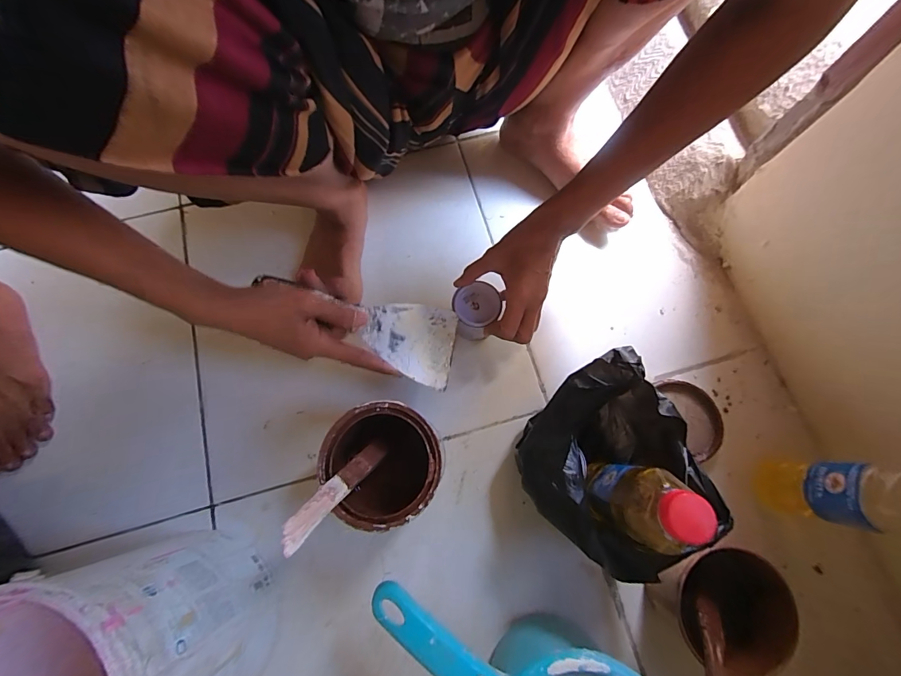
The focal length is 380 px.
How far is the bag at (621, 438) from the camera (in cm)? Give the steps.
Edges: (560, 384), (678, 563)
Actual size ≈ 20.9 cm
Size in the image = √((678 − 560)² + (563 − 384)²) = 214 px
Depth = focal length × actual size / size in the image = 380 × 20.9 / 214 = 37.1 cm
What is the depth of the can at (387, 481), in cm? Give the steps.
Edges: (380, 400), (380, 531)
Actual size ≈ 13.0 cm
Size in the image = 531 − 400 = 131 px
Depth = focal length × actual size / size in the image = 380 × 13.0 / 131 = 37.7 cm
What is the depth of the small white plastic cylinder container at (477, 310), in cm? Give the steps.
Edges: (477, 280), (477, 340)
Actual size ≈ 6.9 cm
Size in the image = 340 − 280 = 60 px
Depth = focal length × actual size / size in the image = 380 × 6.9 / 60 = 43.7 cm
